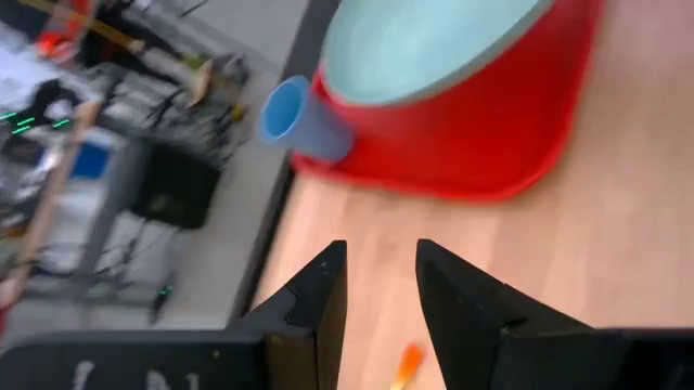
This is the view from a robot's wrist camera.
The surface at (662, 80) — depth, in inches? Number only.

10.3

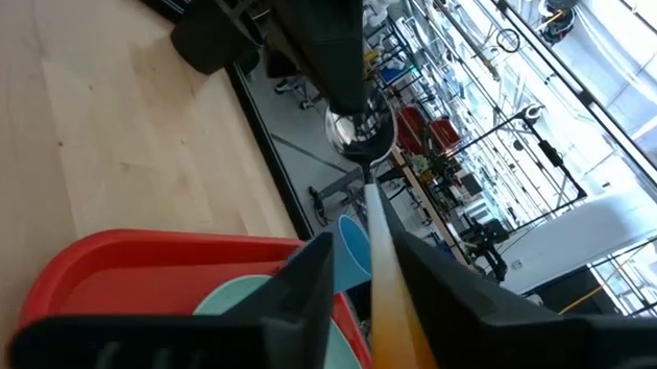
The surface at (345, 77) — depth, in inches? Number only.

6.5

